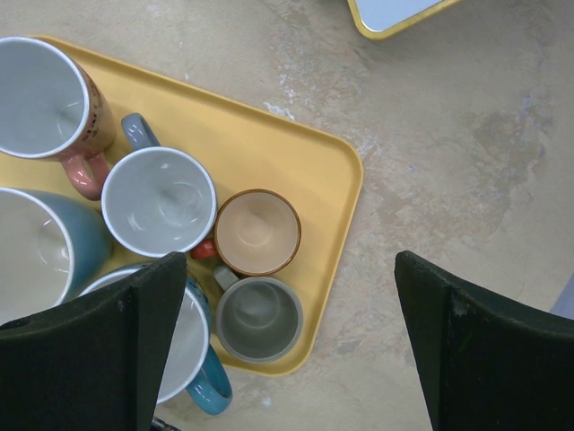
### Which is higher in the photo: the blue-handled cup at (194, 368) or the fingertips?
the fingertips

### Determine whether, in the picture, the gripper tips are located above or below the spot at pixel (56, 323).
above

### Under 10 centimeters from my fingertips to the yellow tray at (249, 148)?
no

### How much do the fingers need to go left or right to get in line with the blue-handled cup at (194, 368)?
left 59 millimeters

